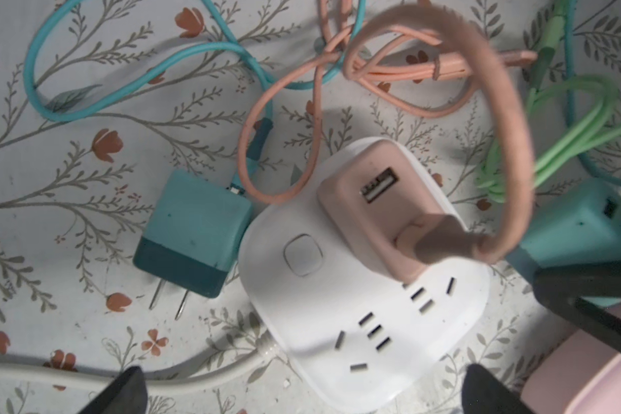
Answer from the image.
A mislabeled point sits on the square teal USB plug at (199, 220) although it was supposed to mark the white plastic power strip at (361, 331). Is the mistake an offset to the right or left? Left.
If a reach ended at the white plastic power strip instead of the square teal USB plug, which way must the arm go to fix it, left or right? Left.
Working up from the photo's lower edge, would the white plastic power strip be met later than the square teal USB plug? No.
